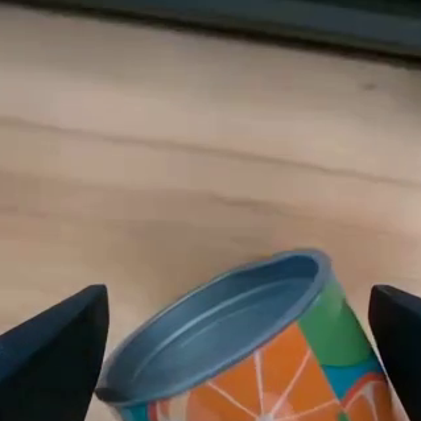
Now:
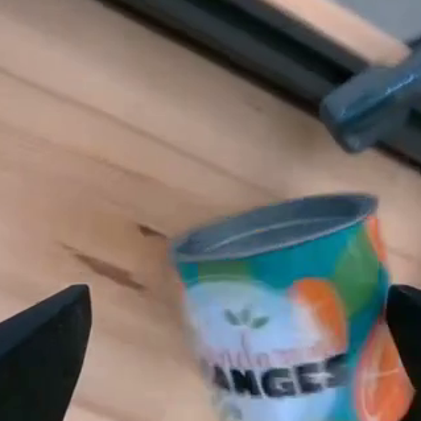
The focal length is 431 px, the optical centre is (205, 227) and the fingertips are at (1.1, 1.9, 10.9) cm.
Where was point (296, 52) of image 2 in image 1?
[412, 4]
